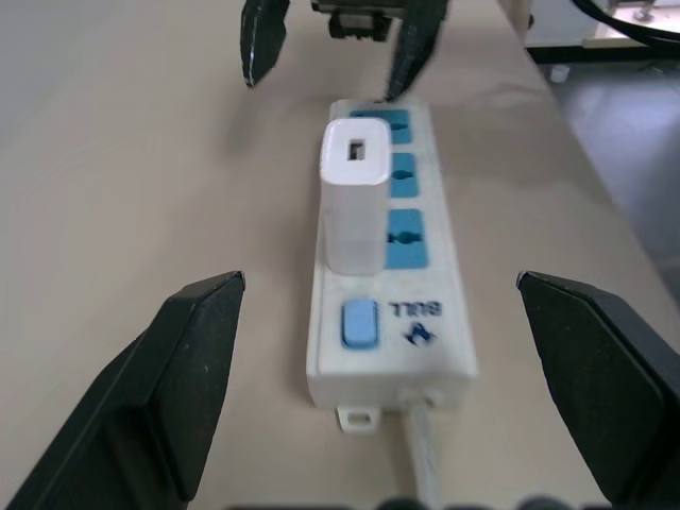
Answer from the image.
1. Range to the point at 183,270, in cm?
20.8 cm.
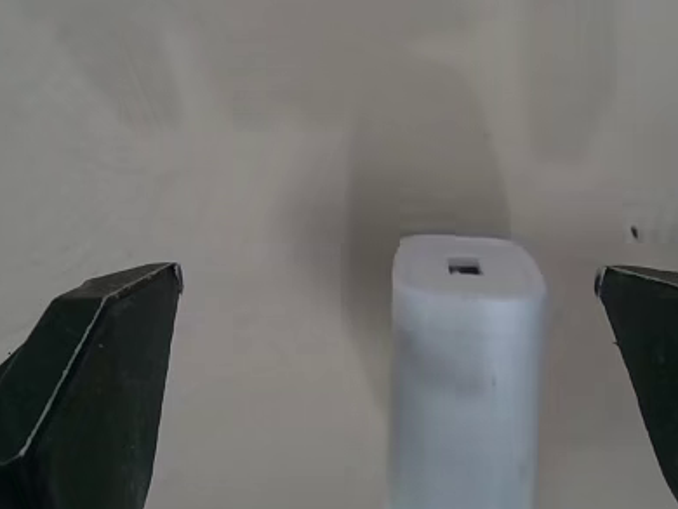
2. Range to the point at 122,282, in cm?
8.8 cm.
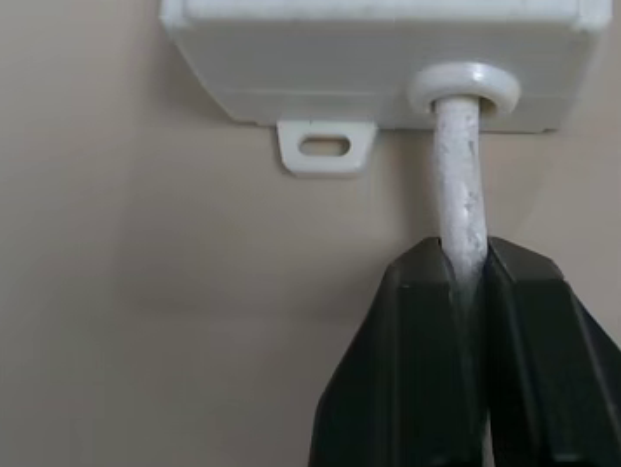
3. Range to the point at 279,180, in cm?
12.0 cm.
